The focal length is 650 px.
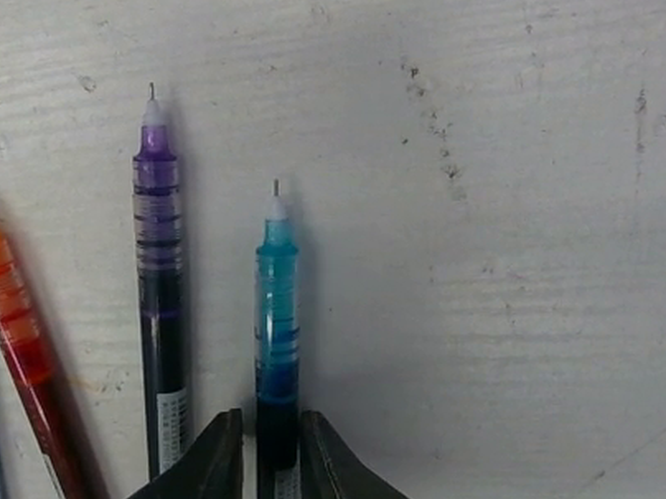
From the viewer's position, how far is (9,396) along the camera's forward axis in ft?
0.494

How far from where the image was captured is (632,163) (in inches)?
5.15

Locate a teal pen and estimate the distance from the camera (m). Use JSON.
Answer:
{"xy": [274, 305], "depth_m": 0.133}

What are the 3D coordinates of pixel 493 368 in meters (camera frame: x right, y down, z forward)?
(0.035, 0.026, 0.142)

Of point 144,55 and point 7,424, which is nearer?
point 144,55

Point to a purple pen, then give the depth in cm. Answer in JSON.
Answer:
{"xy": [160, 274], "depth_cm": 13.3}

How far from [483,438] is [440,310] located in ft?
0.107

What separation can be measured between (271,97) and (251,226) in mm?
26

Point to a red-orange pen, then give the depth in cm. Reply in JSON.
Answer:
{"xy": [25, 345], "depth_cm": 13.9}

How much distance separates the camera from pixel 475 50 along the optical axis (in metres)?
0.127

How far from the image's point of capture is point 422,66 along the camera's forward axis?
129mm

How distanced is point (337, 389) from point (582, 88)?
0.078 metres

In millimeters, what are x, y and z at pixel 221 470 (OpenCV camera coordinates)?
(-18, 35, 100)

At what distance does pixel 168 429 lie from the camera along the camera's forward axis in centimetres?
14.2

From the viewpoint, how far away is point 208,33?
5.08 inches

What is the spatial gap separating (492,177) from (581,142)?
17 millimetres

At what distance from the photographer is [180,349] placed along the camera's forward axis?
0.138 meters

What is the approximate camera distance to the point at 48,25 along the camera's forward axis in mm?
130

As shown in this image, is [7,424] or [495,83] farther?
[7,424]
